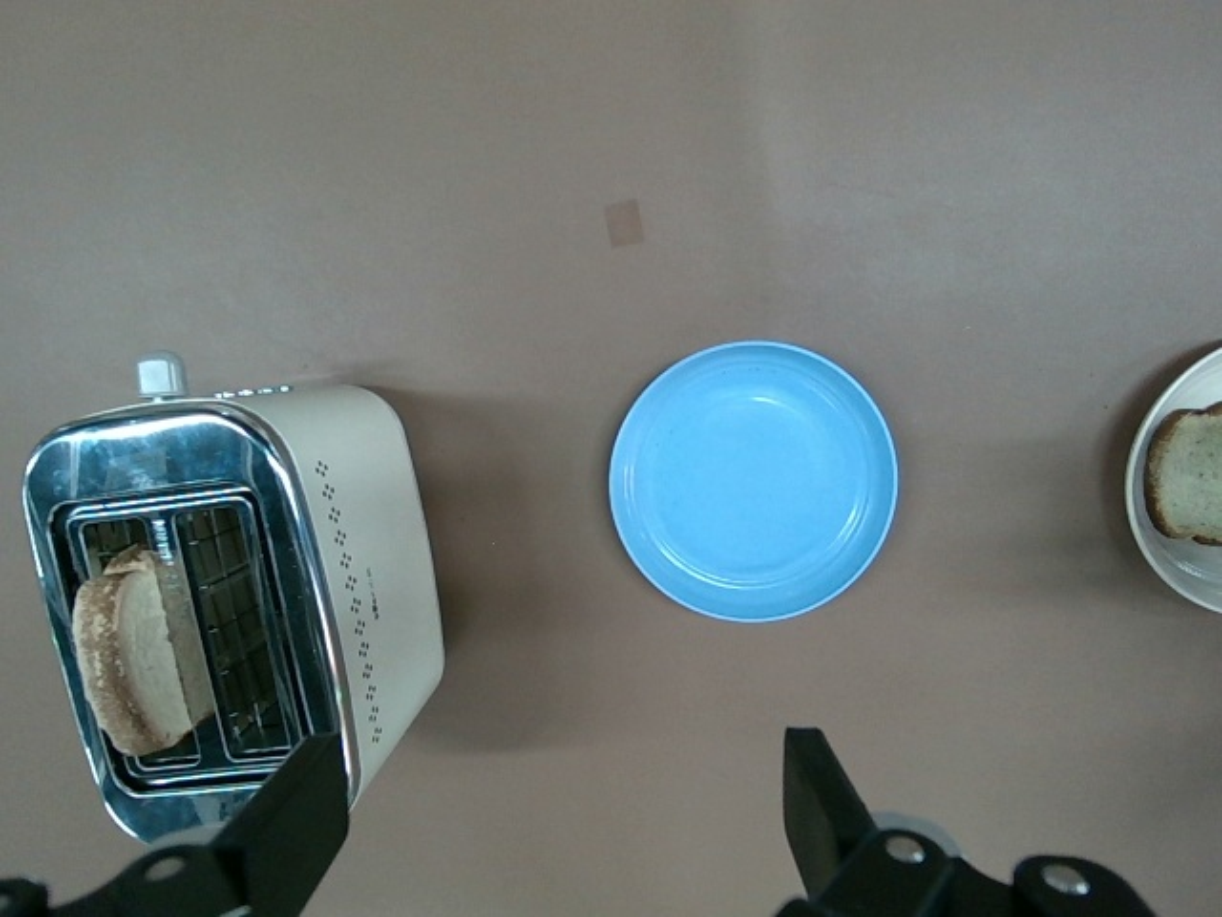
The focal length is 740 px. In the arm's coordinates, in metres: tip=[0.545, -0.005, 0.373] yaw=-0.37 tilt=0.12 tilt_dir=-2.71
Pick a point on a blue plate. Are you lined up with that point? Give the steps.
Blue plate: pixel (753, 457)
Where the gripper would land: (645, 464)
Offset right in the picture ≈ 0.076 m
Offset up in the picture ≈ 0.004 m
Picture right, in the arm's axes = (cos(yaw), sin(yaw)) = (cos(-0.37), sin(-0.37)) = (0.932, -0.362)
Picture up, in the arm's axes = (-sin(yaw), cos(yaw)) = (0.362, 0.932)
Move = offset right × picture right + offset up × picture up = 0.076 × (0.932, -0.362) + 0.004 × (0.362, 0.932) = (0.072, -0.024) m
Goal = tip + move = (0.545, -0.005) + (0.072, -0.024) = (0.617, -0.029) m
Distance to move = √(0.072² + (-0.024)²) = 0.076 m
Lined up (within 0.02 m)? 0.076 ≥ 0.02, so no
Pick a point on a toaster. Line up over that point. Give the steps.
Toaster: pixel (277, 497)
Where the gripper would land: (645, 464)
Offset right in the picture ≈ -0.178 m
Offset up in the picture ≈ 0.014 m, after correcting for the viewing angle (in raw pixels, the point is below the landing spot)
Picture right, in the arm's axes = (cos(yaw), sin(yaw)) = (cos(-0.37), sin(-0.37)) = (0.932, -0.362)
Picture up, in the arm's axes = (-sin(yaw), cos(yaw)) = (0.362, 0.932)
Move = offset right × picture right + offset up × picture up = -0.178 × (0.932, -0.362) + 0.014 × (0.362, 0.932) = (-0.161, 0.077) m
Goal = tip + move = (0.545, -0.005) + (-0.161, 0.077) = (0.384, 0.072) m
Distance to move = √((-0.161)² + 0.077²) = 0.178 m
Lined up already (within 0.02 m)? 0.178 ≥ 0.02, so no
